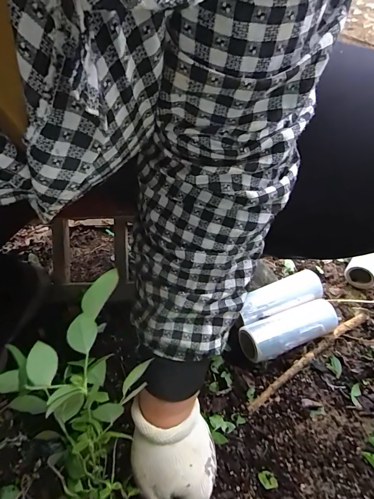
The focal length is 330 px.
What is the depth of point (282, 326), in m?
0.480
